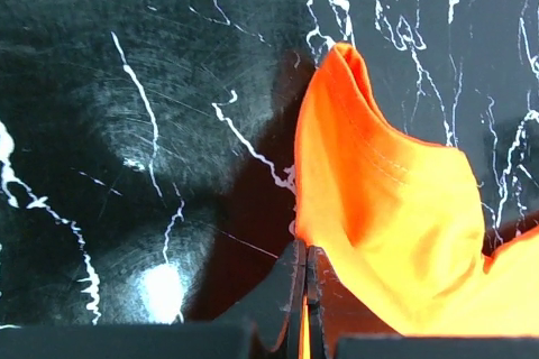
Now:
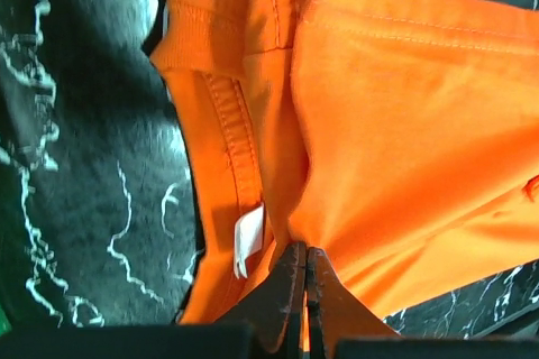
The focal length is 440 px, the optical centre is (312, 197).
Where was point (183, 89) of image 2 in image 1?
out of view
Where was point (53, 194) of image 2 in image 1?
out of view
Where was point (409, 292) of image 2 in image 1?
out of view
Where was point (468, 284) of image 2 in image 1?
out of view
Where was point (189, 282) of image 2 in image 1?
out of view
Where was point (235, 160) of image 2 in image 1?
out of view
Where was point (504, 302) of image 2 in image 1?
out of view
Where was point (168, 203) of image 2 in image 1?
out of view
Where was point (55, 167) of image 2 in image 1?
out of view
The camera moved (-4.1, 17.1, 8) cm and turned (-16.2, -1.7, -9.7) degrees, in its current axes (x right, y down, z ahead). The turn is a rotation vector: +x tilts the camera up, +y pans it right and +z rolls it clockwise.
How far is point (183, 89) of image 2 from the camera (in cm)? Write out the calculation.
In image 1: out of view, so can't triangulate
Depth by eye ≈ 16.6 cm
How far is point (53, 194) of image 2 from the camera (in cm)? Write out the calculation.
In image 1: out of view, so can't triangulate
Depth by eye ≈ 16.4 cm
